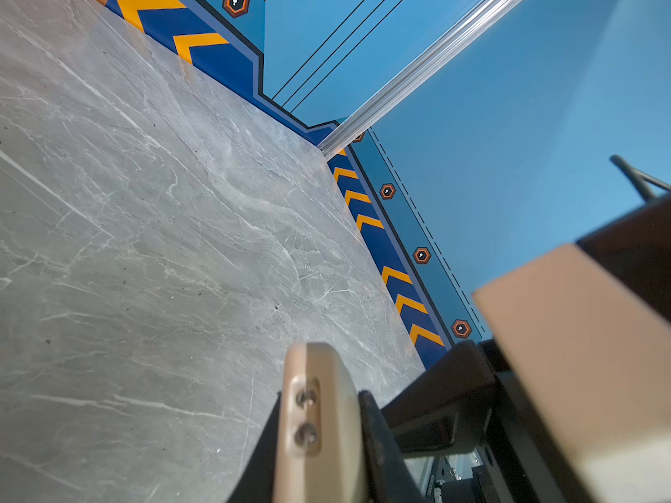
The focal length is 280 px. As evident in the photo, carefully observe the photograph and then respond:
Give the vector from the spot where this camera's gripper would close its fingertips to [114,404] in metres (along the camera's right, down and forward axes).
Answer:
(-0.140, 0.044, 0.084)

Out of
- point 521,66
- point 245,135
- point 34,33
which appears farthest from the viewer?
point 521,66

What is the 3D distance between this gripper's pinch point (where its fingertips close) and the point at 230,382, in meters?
0.194

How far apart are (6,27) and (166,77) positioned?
16.7cm

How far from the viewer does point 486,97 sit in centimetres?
70.4

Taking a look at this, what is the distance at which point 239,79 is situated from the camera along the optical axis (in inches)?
22.06

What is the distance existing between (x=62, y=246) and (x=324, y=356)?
22.5 centimetres

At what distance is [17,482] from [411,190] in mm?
793

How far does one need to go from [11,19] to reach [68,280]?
24.2cm

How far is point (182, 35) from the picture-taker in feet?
1.461

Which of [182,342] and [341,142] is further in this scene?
[341,142]

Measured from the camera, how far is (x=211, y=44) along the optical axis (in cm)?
47.9

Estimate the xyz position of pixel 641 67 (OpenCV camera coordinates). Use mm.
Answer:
(610, -344, 582)

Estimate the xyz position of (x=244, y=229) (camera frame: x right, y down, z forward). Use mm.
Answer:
(-122, -28, 369)

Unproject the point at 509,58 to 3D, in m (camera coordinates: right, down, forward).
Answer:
(0.415, -0.432, 0.683)

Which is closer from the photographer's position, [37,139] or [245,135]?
[37,139]

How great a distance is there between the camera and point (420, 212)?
77.6 centimetres

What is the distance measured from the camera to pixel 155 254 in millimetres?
250

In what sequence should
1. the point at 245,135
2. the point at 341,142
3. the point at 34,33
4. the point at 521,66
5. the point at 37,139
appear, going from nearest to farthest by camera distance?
1. the point at 37,139
2. the point at 34,33
3. the point at 245,135
4. the point at 521,66
5. the point at 341,142

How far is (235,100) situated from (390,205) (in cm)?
47.3

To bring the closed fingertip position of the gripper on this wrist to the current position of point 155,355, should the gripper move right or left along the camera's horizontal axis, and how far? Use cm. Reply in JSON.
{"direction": "left", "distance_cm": 13.4}

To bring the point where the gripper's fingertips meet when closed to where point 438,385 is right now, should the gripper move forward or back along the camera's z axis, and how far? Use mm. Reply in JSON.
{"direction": "forward", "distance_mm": 24}

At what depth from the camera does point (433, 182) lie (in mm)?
761

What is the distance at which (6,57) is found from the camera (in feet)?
0.717

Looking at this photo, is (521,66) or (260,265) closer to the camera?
(260,265)

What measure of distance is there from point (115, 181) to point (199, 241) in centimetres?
8.9

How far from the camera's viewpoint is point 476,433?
132mm
